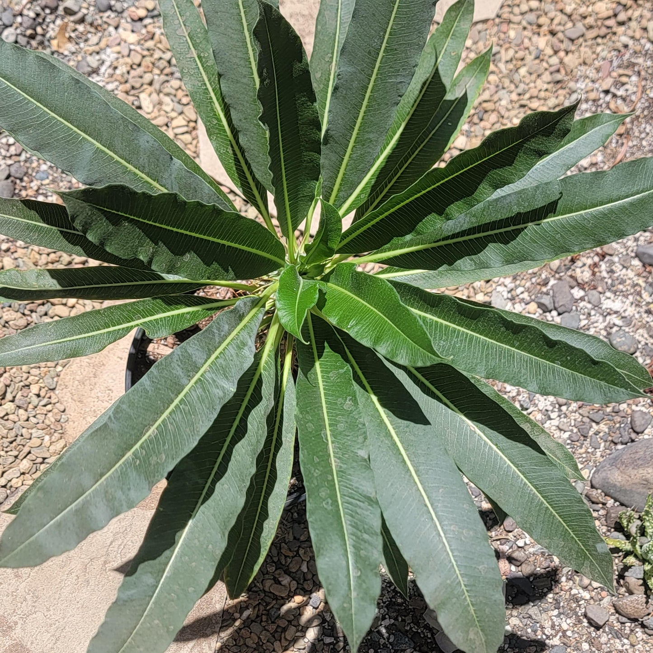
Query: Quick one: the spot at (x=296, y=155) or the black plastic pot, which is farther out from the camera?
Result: the black plastic pot
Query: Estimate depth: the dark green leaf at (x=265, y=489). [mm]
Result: approx. 735 millimeters
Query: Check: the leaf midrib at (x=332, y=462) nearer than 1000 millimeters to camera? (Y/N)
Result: Y
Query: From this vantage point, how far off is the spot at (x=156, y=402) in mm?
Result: approx. 610 millimeters
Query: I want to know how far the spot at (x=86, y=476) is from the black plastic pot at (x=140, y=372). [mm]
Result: approx. 320 millimeters
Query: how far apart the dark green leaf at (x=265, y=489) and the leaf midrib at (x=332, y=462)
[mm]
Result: approx. 93 millimeters
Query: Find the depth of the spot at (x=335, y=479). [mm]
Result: approx. 663 millimeters
